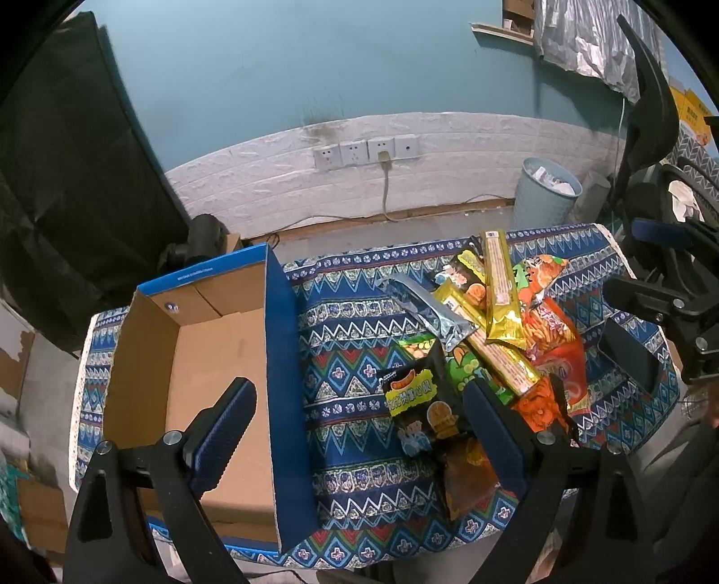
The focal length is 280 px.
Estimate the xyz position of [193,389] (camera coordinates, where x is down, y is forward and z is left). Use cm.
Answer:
(12.2, 32.5, 23.1)

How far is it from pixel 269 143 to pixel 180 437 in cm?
84.5

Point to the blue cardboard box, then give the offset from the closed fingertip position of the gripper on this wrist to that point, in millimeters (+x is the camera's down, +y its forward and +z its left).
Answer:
[282, 359], offset (21, 130, 73)

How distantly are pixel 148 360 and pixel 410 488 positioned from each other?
370 millimetres

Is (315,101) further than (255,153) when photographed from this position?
No

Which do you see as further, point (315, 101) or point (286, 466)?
point (315, 101)

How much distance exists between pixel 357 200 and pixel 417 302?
708 mm

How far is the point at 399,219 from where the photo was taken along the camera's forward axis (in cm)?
99.9

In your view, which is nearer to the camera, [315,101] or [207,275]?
[207,275]

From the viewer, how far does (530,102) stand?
60.8 centimetres

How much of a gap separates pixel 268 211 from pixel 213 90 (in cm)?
47.5

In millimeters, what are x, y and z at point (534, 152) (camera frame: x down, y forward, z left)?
(-572, 777, -671)

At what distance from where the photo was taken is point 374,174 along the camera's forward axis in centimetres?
84.7

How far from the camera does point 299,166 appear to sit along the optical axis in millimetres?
785

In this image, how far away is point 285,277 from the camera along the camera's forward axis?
34.0 centimetres

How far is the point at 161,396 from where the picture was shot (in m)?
0.306

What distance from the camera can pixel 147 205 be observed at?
0.605 metres

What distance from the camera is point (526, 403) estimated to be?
21.0cm
